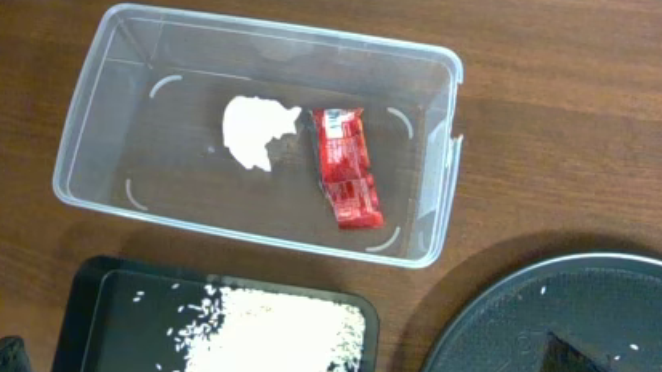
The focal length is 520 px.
> Camera-to-red wrapper at pixel (345, 177) range, in cm? Roughly is fine.
Its depth is about 50 cm.
> What gripper opening do I need for the red wrapper at pixel (345, 177), in cm? Roughly is fine.
Around 5 cm across.
> What is the longest dimension of the red wrapper at pixel (345, 177), in cm? Roughly is fine.
It's about 12 cm long.
